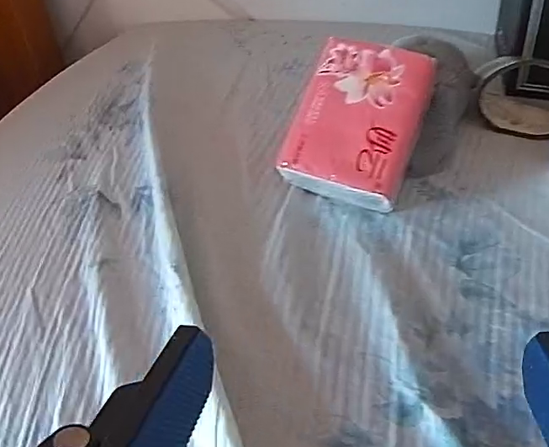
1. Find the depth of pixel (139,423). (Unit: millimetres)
85
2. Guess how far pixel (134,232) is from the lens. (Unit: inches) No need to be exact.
16
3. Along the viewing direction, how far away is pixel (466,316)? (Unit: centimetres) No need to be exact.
31
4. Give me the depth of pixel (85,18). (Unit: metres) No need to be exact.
0.64
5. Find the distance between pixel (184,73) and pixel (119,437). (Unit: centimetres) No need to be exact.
49
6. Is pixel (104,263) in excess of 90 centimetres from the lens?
No
